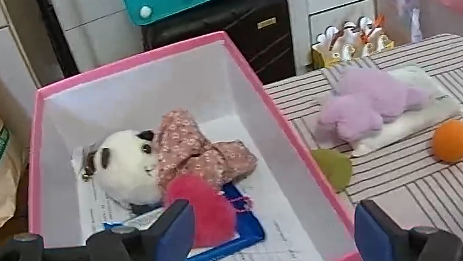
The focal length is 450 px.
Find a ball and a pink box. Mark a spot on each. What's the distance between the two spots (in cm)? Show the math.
Ball: at (451, 139), depth: about 40.5 cm
Pink box: at (202, 75), depth: about 46.2 cm
Difference across the image: about 25.4 cm
Depth difference = 46.2 - 40.5 = 5.7 cm
Total distance = sqrt(difference across the image^2 + depth difference^2) = sqrt(25.4^2 + 5.7^2) = 26.0 cm
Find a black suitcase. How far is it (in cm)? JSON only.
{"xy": [253, 15], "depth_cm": 102.5}
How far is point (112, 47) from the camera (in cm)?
116.2
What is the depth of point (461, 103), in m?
0.486
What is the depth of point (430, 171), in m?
0.415
